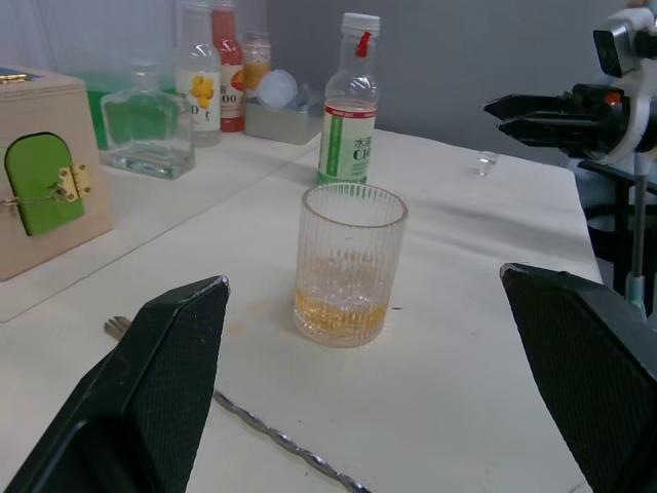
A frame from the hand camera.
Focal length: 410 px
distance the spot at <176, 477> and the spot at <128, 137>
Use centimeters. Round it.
47 centimeters
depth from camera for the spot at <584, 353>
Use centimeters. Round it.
7 centimeters
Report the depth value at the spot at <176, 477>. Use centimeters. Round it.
7 centimeters
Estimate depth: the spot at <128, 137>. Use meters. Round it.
0.46 meters
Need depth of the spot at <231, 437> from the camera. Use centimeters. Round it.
21 centimeters
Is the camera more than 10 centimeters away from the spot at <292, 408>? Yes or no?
yes
